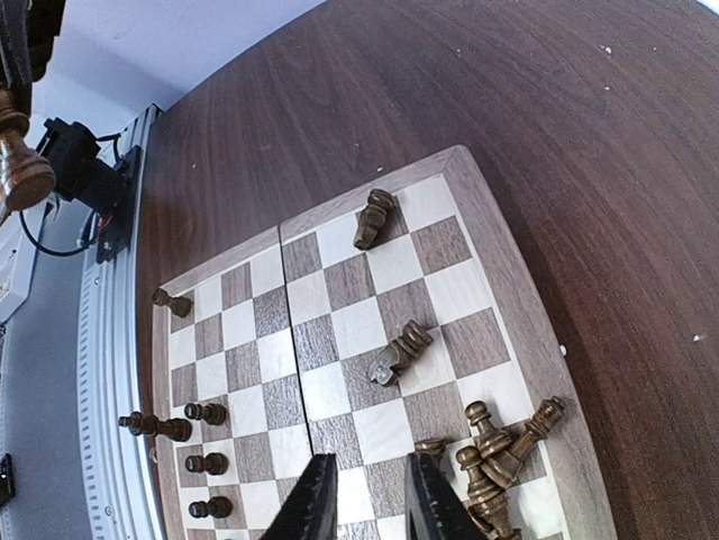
I need the distance between the fingertips and the board at (x=290, y=320).
15.5 cm
Is the small dark pawn at (x=218, y=506) within a radius of 9.1 cm around the gripper fingertips? (yes/no)
no
